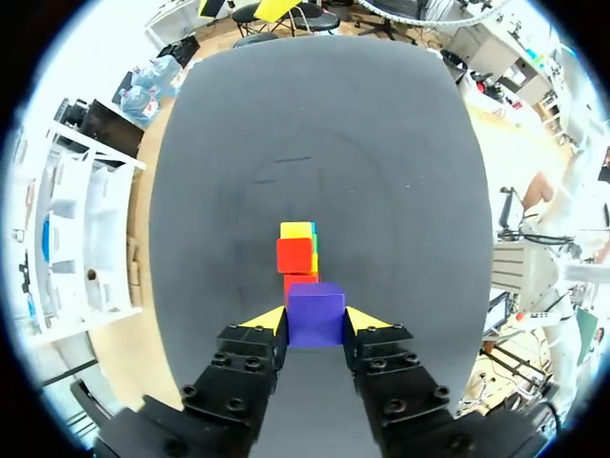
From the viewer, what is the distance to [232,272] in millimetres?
293

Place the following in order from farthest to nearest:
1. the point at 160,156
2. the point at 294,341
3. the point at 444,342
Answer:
the point at 160,156 → the point at 444,342 → the point at 294,341

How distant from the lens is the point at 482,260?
0.907ft

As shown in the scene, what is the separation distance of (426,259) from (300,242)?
0.728 feet

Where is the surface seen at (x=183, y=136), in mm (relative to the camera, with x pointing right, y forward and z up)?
(-270, 314, 198)

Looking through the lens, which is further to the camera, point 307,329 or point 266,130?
point 266,130

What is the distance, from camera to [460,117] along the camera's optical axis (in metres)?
0.292

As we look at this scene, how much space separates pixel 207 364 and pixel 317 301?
1.150 ft

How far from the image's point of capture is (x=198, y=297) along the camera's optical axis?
0.292 m

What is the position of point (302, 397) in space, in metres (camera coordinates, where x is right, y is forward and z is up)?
(-0.021, 0.273, -0.296)

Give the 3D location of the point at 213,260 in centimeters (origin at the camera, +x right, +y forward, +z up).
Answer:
(-16.3, 29.5, -4.5)

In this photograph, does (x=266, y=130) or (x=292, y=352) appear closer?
(x=292, y=352)

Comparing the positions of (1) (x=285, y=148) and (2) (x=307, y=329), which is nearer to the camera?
(2) (x=307, y=329)

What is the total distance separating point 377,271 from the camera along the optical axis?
0.285m

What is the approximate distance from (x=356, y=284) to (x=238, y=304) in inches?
7.35

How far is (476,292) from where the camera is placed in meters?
0.274

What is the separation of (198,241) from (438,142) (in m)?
0.462

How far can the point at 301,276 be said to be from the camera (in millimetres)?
172

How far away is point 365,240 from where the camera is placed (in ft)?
0.945

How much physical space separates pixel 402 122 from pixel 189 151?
1.323 feet

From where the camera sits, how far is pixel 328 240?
0.952 ft

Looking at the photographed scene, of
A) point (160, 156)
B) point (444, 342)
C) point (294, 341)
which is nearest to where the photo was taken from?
point (294, 341)

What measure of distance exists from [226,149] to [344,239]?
0.253m
